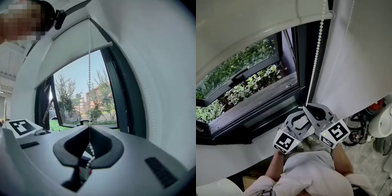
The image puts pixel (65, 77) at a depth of 52.0cm.
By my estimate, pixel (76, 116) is 52.1cm from the camera.
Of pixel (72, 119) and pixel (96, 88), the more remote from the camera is pixel (72, 119).
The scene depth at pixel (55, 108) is 56.3cm.
